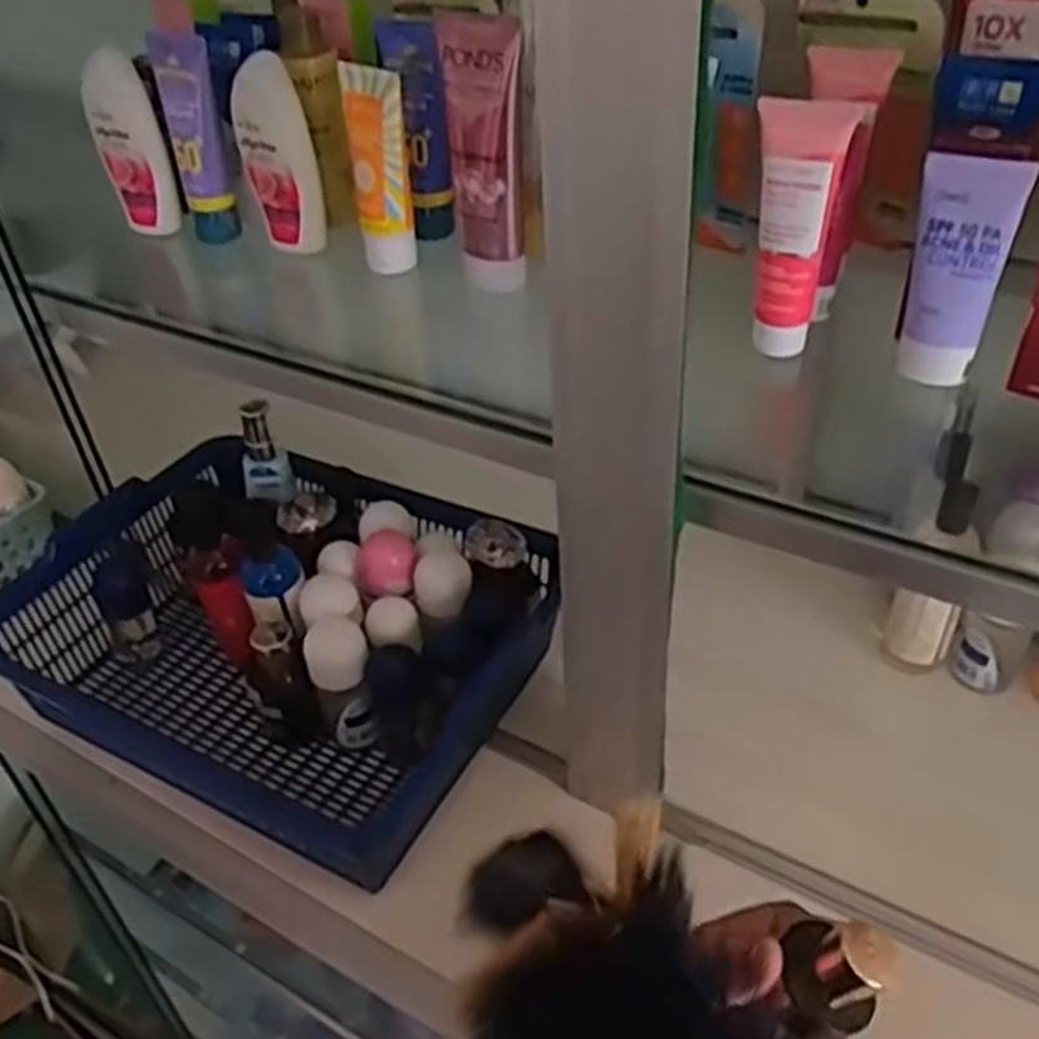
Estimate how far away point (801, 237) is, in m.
0.481
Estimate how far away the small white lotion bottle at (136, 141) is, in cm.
69.3
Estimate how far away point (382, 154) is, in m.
0.598
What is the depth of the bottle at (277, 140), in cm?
65.0
